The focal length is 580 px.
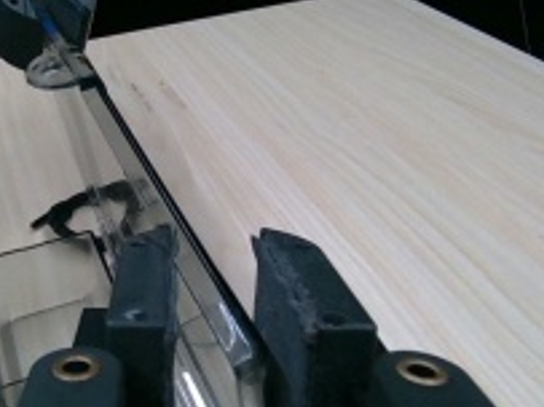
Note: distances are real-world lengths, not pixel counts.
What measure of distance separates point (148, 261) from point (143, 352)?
0.019 m

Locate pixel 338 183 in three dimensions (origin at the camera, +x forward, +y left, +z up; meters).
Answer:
(0.398, -0.042, 0.013)

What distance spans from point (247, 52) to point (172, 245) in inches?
18.94

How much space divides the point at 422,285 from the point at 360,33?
33.7 centimetres

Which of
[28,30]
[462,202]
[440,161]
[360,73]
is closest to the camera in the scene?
[28,30]

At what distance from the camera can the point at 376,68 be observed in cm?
53.4

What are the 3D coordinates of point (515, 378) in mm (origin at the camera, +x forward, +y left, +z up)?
(287, -109, -81)

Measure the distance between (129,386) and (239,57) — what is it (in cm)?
49.8

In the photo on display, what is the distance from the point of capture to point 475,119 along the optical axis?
1.563ft

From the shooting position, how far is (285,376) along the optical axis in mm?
79

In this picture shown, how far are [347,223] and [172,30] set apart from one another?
1.052ft

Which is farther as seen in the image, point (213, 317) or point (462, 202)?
point (462, 202)

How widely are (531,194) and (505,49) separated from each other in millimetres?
222

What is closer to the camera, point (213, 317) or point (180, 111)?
point (213, 317)

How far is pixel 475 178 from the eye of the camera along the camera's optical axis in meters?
0.413

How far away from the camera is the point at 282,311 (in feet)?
0.264

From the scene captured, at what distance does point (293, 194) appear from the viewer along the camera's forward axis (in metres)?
0.384

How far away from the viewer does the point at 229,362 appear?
0.082 metres

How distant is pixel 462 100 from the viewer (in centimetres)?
49.8

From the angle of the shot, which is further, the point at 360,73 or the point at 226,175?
the point at 360,73

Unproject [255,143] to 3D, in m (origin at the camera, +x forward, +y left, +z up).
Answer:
(0.428, 0.013, 0.043)

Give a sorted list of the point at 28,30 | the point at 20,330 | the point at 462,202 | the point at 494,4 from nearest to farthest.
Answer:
the point at 28,30 → the point at 20,330 → the point at 462,202 → the point at 494,4

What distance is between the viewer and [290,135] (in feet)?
1.444
